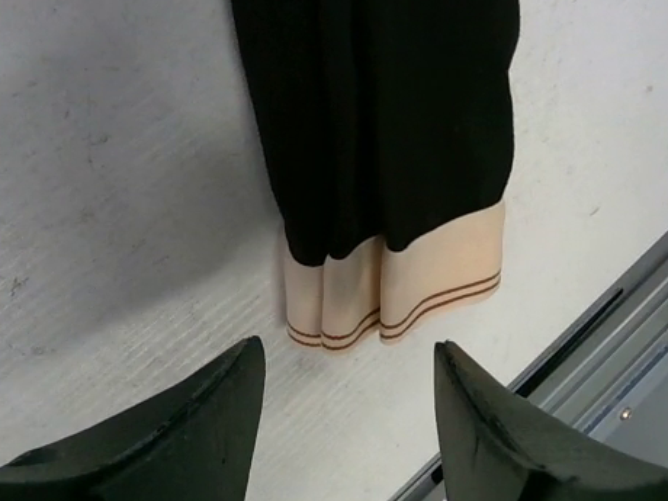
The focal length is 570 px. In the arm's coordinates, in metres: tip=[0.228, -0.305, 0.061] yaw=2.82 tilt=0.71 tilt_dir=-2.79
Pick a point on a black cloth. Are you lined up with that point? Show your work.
Black cloth: pixel (378, 34)
Going straight down, the gripper lands at: (288, 293)
Offset right in the picture ≈ 0.025 m
Offset up in the picture ≈ 0.075 m
Picture right, in the arm's axes = (cos(yaw), sin(yaw)) = (cos(2.82), sin(2.82)) = (-0.949, 0.316)
Picture up, in the arm's axes = (-sin(yaw), cos(yaw)) = (-0.316, -0.949)
Move = offset right × picture right + offset up × picture up = 0.025 × (-0.949, 0.316) + 0.075 × (-0.316, -0.949) = (-0.047, -0.063) m
New position = tip + move = (0.228, -0.305) + (-0.047, -0.063) = (0.181, -0.368) m
Length of the move = √((-0.047)² + (-0.063)²) = 0.079 m
Lined up (within 0.02 m)? 0.079 ≥ 0.02, so no
